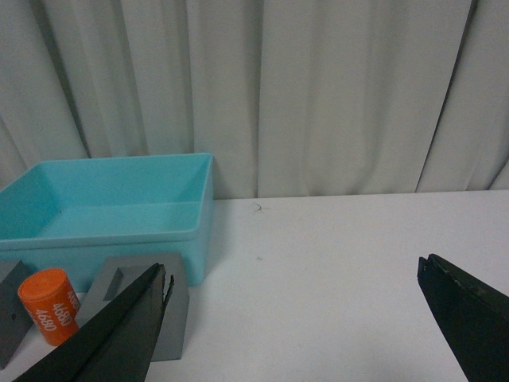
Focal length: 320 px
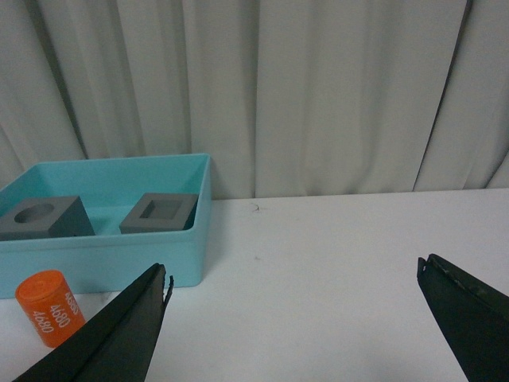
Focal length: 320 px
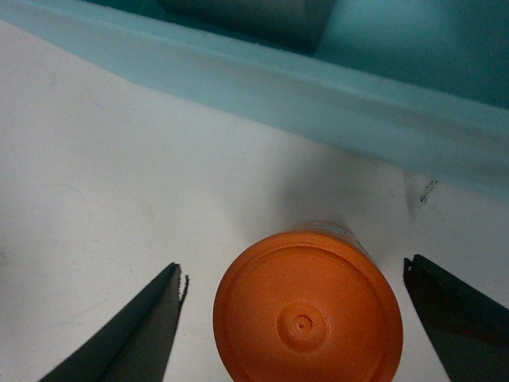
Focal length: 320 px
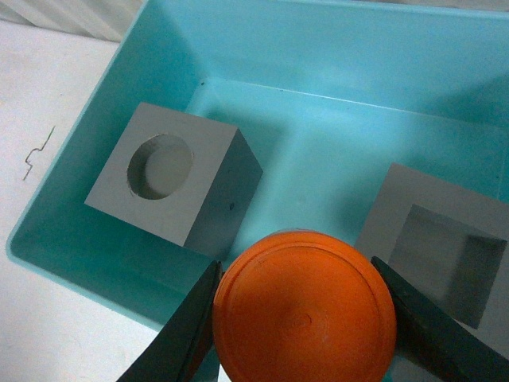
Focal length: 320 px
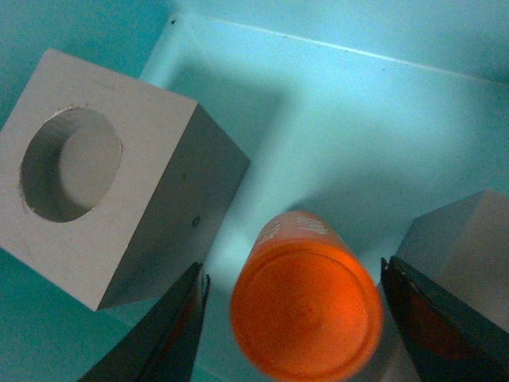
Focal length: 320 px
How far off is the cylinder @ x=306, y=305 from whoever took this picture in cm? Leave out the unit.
9.0

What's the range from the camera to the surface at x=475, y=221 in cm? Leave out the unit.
9.8

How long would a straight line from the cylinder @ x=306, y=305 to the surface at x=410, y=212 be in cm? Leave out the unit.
11.5

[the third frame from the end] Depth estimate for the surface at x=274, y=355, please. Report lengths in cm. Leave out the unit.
7.9

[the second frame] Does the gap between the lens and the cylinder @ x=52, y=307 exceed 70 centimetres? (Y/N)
N

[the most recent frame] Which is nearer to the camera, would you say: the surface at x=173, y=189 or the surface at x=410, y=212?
surface at x=173, y=189

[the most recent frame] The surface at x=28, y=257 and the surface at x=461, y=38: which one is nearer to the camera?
surface at x=28, y=257

